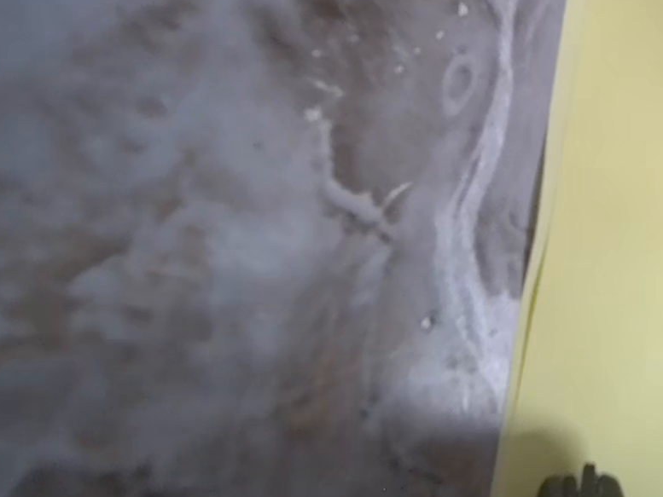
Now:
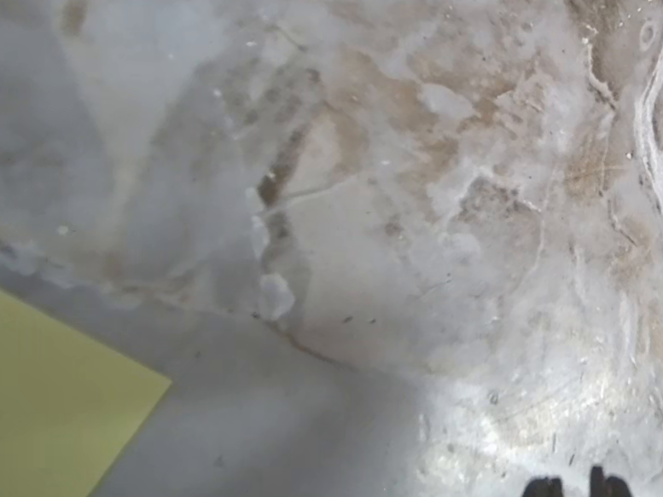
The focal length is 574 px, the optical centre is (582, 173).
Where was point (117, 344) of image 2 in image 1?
out of view
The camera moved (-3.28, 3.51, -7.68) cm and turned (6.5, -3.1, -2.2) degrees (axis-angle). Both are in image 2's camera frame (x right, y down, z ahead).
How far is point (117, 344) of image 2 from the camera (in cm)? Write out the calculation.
Same point in image 1: out of view, so can't triangulate
Depth by eye ~ 10.3 cm
